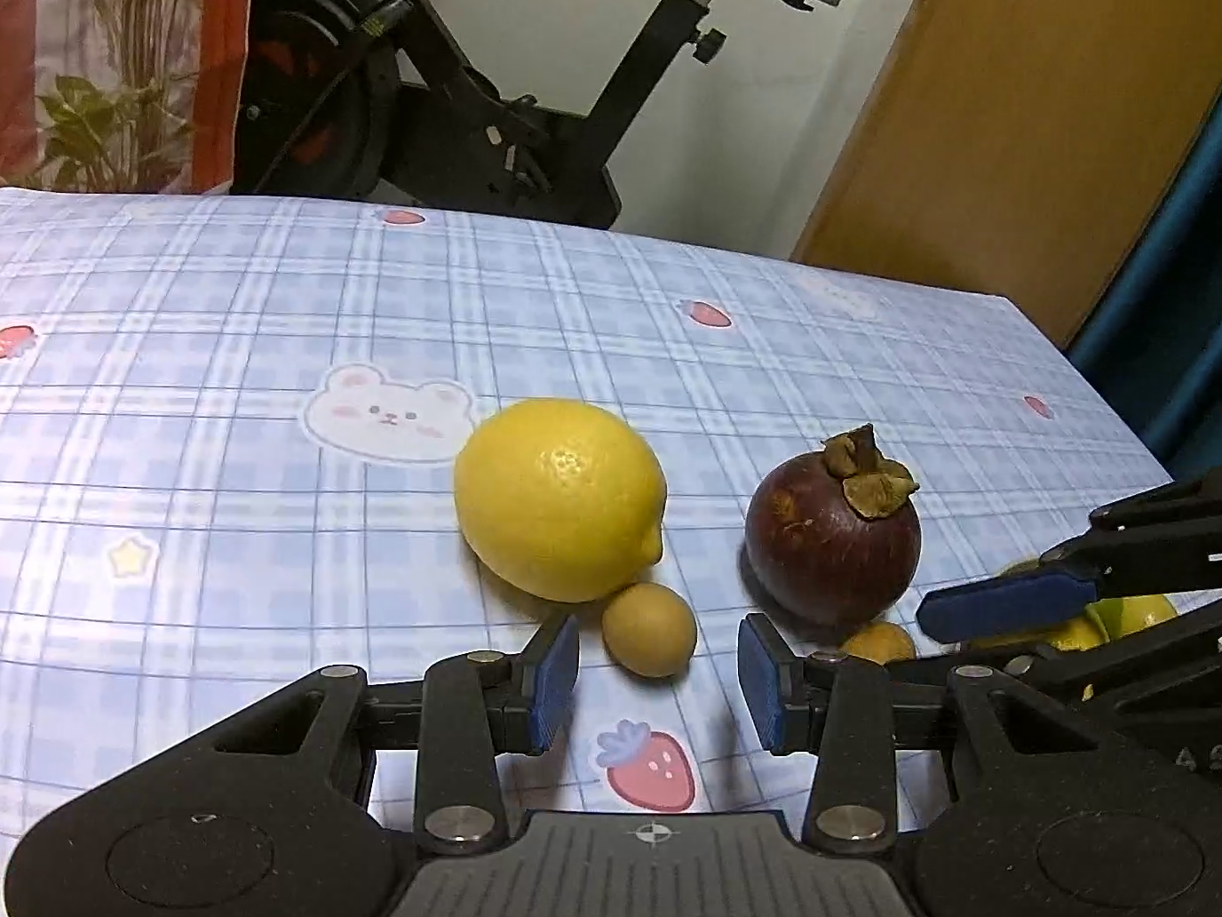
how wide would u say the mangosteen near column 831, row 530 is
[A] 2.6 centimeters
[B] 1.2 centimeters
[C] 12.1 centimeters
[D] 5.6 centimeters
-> [D]
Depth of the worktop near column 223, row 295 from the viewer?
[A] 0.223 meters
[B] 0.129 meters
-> [A]
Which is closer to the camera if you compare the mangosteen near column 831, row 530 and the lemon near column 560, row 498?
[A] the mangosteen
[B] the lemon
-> [B]
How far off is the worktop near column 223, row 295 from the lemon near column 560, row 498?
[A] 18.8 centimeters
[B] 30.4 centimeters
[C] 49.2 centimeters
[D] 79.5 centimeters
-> [A]
